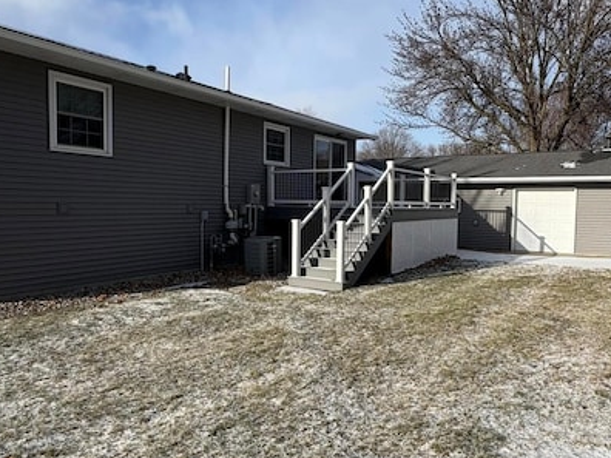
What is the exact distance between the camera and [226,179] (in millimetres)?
10798

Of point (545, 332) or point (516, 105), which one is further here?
point (516, 105)

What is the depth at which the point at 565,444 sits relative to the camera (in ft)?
10.1

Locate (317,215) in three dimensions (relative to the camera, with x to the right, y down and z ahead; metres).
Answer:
(0.26, -0.29, 10.81)

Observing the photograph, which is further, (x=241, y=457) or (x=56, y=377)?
(x=56, y=377)

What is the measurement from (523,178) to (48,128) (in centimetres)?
1208

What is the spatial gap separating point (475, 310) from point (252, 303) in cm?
311

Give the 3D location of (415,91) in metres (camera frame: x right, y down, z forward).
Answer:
(4.93, -6.09, 22.68)

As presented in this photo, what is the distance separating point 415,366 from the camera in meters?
4.57

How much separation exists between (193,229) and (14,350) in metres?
5.27

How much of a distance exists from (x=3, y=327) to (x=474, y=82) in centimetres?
2059

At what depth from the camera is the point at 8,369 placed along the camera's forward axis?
182 inches

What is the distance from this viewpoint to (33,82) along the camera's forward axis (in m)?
7.65

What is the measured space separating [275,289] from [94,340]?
11.3ft

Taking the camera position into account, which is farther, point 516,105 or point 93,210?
point 516,105

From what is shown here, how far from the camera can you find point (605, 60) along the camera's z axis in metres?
18.6

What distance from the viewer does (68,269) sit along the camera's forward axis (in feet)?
26.8

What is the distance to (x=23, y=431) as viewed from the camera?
11.0ft

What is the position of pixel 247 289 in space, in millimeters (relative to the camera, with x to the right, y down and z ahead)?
(-946, 1002, 8566)

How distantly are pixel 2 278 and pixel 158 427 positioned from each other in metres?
5.25

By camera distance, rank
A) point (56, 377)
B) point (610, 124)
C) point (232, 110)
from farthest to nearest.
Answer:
1. point (610, 124)
2. point (232, 110)
3. point (56, 377)

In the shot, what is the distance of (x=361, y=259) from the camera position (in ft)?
28.7

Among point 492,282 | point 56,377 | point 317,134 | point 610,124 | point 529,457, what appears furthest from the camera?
point 610,124
